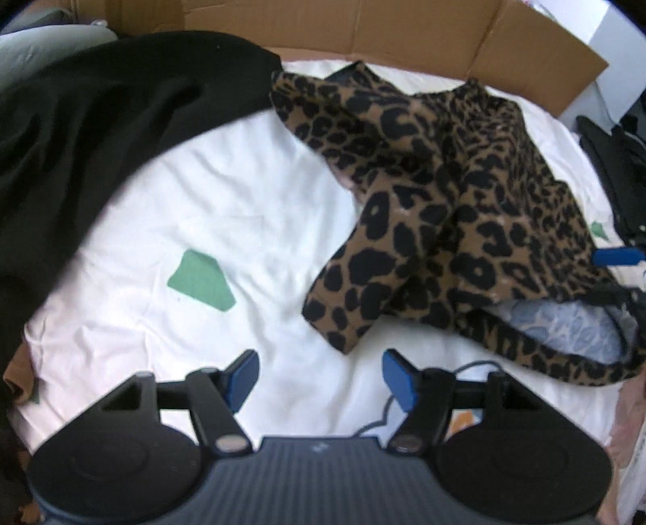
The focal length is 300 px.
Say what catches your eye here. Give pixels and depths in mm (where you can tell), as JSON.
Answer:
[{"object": "white sheet", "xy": [242, 210], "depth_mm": 218}, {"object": "black garment", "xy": [81, 141]}, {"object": "cardboard box wall", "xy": [403, 28], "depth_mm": 341}, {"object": "leopard-print garment", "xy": [464, 210]}]

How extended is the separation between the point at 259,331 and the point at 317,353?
0.04 meters

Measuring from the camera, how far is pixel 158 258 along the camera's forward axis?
0.19m

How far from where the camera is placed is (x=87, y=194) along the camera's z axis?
18.0cm

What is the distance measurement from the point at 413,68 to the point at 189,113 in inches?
14.92

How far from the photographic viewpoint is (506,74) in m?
0.35

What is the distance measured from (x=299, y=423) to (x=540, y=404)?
0.14m

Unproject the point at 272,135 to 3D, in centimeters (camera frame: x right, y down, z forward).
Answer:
(-4.7, -13.2, 25.0)

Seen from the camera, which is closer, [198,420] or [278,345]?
[198,420]

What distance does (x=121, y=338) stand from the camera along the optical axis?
0.17 metres

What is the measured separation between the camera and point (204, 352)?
17.5 cm

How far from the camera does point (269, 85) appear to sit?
265 mm

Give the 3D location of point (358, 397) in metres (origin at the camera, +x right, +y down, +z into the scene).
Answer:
(0.022, 0.074, 0.176)

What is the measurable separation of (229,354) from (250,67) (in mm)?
294

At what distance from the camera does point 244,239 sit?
20.9 centimetres

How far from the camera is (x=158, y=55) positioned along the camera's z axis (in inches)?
8.49

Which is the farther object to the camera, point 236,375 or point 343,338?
point 343,338

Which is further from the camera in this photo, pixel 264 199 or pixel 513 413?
pixel 264 199
